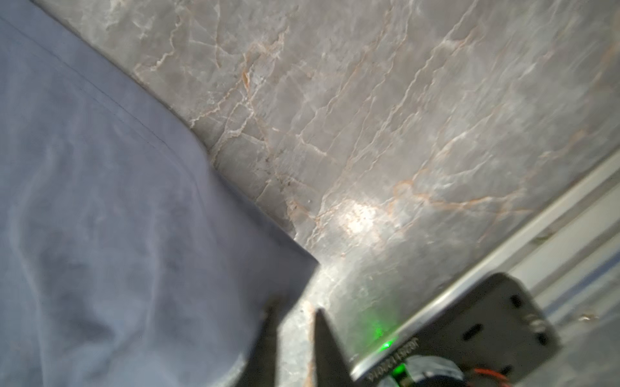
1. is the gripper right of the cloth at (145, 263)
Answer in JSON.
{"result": true}
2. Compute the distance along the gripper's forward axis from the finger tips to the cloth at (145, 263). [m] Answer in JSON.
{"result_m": 0.047}
